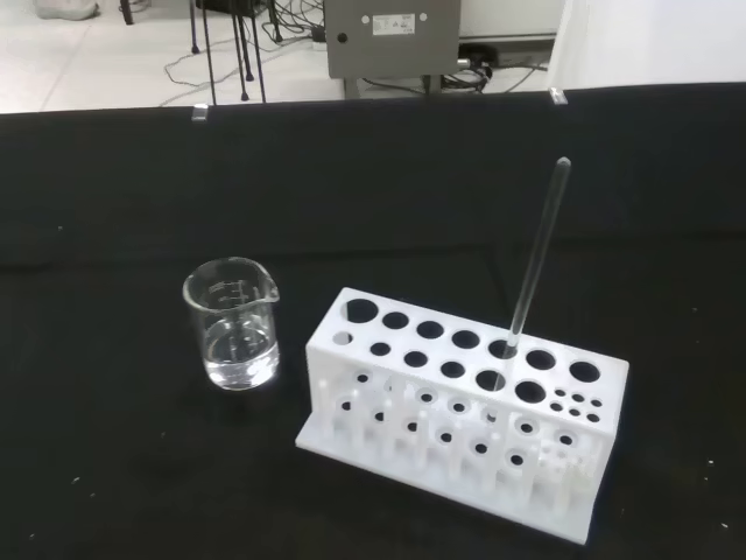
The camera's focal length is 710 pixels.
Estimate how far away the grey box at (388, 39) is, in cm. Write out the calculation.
True size ~ 44.4 cm
Edge pixels: (328, 39), (458, 39)
Size in the image = 458 - 328 = 130 px
Depth = focal length * true size / size in the image = 710 * 44.4 / 130 = 242.5 cm
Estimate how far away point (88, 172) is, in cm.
88.2
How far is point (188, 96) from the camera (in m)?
2.585
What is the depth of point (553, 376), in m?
0.511
